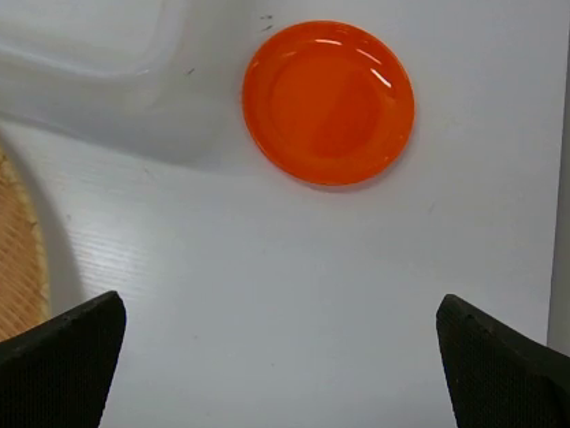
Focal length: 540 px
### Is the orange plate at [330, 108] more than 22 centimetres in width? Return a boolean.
false

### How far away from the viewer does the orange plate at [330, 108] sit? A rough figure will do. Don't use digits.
forty-seven centimetres

